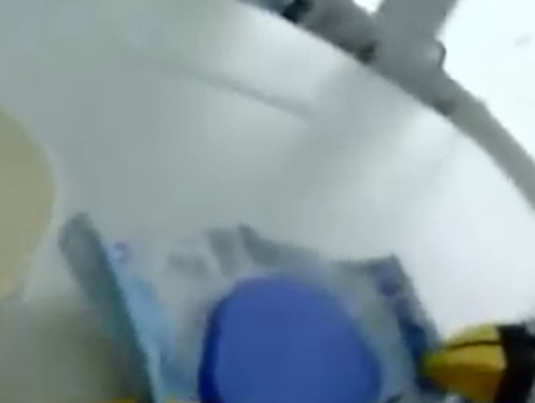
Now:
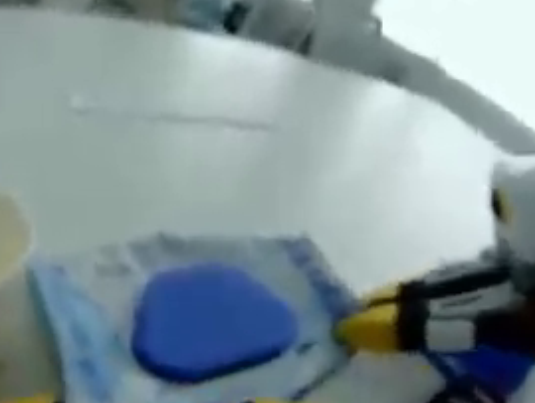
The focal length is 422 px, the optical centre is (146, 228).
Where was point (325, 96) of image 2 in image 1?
[389, 109]
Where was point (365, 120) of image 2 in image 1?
[425, 144]
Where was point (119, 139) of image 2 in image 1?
[182, 95]
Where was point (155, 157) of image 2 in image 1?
[222, 126]
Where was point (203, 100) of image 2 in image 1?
[273, 77]
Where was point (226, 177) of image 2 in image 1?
[300, 170]
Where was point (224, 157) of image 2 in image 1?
[297, 146]
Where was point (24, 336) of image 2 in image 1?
[19, 344]
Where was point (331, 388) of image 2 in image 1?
out of view
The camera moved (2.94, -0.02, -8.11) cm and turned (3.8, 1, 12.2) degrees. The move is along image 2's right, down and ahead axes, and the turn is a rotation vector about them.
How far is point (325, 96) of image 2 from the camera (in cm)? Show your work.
Same point in image 1: (389, 109)
Lens distortion: too large to triangulate
Estimated depth ~ 84.8 cm
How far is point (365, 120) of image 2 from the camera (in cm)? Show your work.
Same point in image 1: (425, 144)
Lens distortion: too large to triangulate
Estimated depth ~ 79.2 cm
